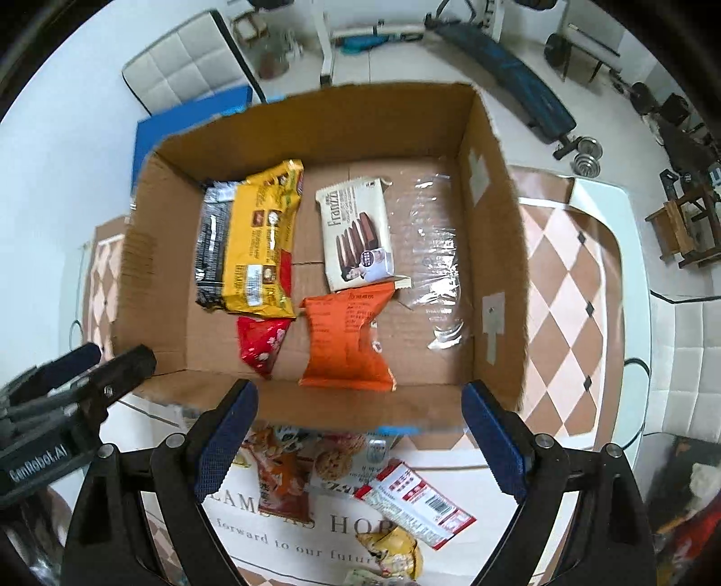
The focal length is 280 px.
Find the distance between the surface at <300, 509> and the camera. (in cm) about 25.2 centimetres
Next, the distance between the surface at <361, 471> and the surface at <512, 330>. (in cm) about 20.1 centimetres
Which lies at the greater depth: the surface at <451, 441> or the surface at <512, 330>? the surface at <451, 441>
